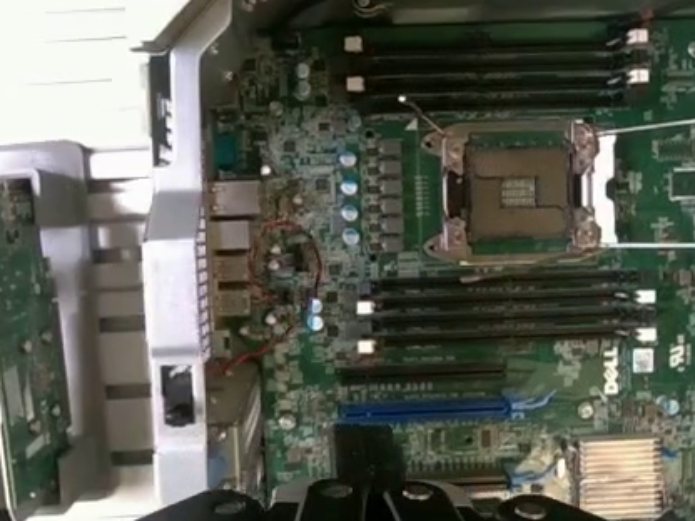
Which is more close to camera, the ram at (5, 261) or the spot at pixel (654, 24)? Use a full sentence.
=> Between the ram at (5, 261) and the spot at pixel (654, 24), the one that comes first in depth is the ram at (5, 261).
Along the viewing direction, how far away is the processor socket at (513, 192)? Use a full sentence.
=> Measured from the camera, the processor socket at (513, 192) is 0.362 m away.
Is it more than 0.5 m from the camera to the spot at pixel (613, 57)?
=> no
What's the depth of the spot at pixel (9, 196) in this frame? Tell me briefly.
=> The depth of the spot at pixel (9, 196) is 0.311 m.
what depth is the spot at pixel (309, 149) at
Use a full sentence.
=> The spot at pixel (309, 149) lies at roughly 0.358 m from the camera.
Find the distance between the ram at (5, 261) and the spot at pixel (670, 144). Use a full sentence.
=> distance from the ram at (5, 261) to the spot at pixel (670, 144) is roughly 0.349 m
